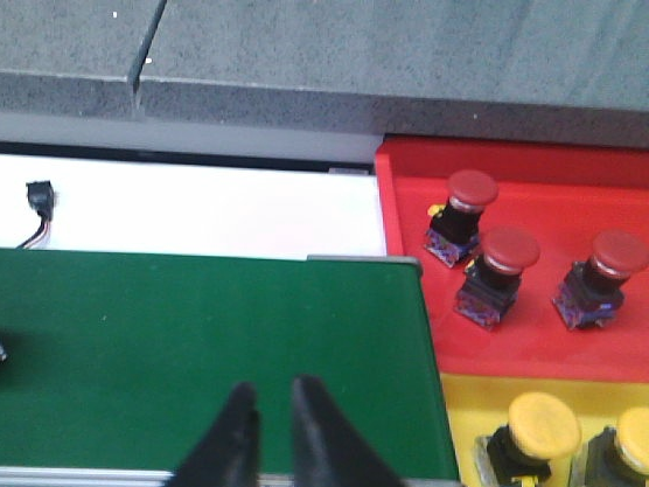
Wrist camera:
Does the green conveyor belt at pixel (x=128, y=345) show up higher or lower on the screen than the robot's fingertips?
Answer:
higher
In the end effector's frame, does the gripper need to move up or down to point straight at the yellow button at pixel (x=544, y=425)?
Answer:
down
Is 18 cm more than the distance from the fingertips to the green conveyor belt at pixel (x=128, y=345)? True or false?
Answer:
false
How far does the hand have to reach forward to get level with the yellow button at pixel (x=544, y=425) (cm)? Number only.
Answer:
16.0
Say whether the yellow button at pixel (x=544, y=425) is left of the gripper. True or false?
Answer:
false
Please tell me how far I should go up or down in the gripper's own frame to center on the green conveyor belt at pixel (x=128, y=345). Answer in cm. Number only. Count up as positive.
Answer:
-9.1
